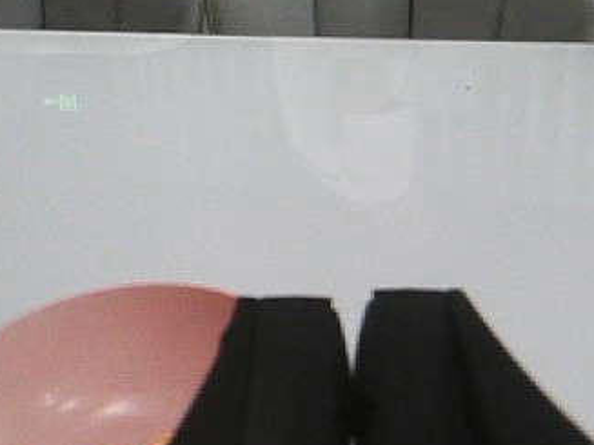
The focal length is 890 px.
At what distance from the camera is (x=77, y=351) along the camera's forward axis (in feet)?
1.264

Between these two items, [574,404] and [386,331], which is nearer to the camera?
[386,331]

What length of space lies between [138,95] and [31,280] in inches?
11.13

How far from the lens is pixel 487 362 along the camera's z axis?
0.096m

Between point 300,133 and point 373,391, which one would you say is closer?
point 373,391

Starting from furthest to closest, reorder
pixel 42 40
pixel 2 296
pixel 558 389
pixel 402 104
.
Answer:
1. pixel 42 40
2. pixel 402 104
3. pixel 2 296
4. pixel 558 389

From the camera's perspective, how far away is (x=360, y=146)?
2.132 ft

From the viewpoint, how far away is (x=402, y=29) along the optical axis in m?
1.148

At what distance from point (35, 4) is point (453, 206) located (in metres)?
0.845

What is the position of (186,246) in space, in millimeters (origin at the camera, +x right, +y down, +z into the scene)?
(-65, 13, 531)

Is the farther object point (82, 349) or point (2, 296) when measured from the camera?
point (2, 296)

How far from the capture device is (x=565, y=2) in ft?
3.268

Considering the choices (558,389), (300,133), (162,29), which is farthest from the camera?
(162,29)

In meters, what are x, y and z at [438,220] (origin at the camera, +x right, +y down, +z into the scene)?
(0.087, -0.001, 0.551)

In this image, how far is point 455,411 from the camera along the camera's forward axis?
93 mm

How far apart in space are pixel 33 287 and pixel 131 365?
13.0cm

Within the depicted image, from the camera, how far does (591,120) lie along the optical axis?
68.0 centimetres

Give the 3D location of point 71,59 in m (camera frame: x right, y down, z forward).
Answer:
(-0.213, -0.154, 0.842)

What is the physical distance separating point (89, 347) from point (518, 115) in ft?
1.382

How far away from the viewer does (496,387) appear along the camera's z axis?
90 millimetres

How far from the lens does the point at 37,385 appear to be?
1.233 feet
